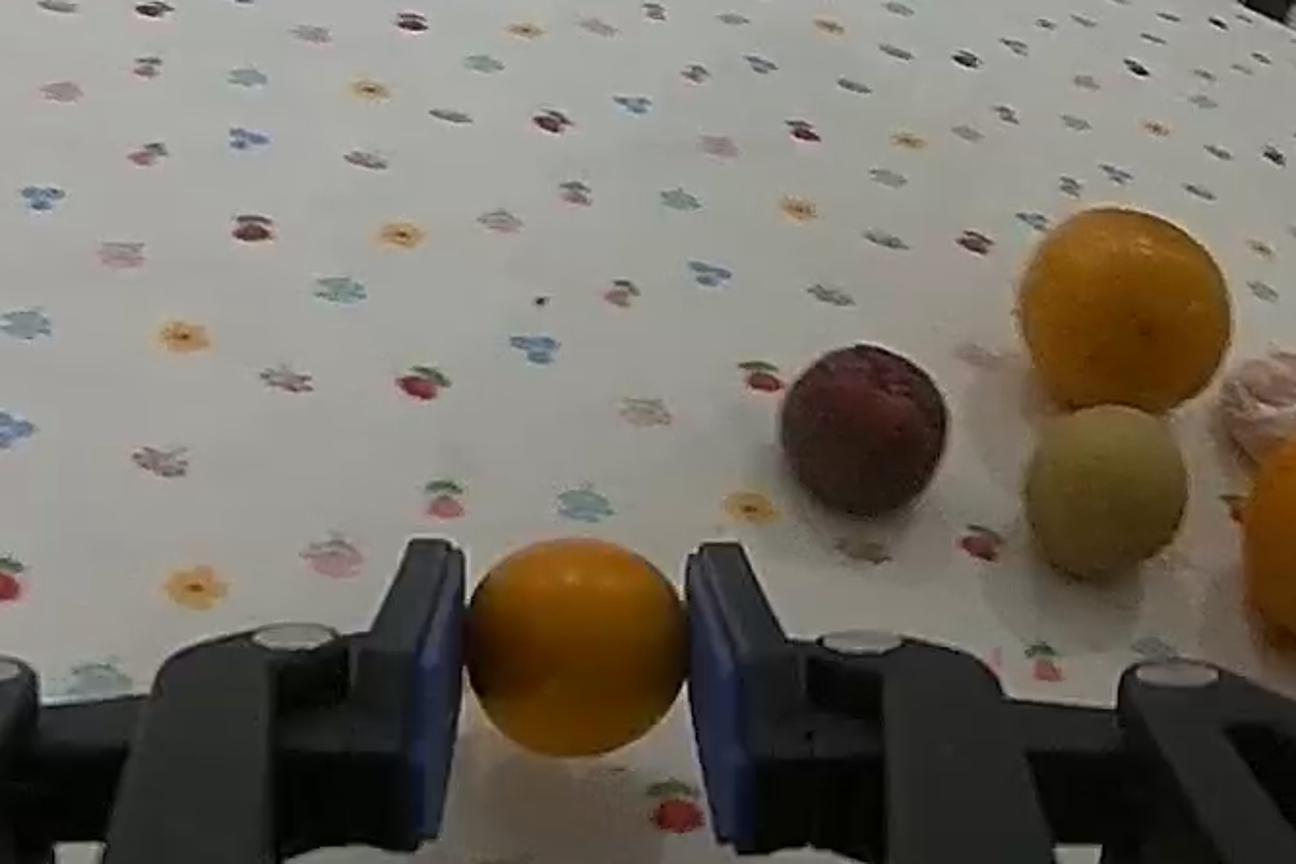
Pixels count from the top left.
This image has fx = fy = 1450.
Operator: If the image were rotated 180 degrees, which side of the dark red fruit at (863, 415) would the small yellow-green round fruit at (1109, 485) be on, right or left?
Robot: Left.
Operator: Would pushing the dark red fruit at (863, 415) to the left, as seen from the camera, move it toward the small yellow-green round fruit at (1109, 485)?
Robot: No.
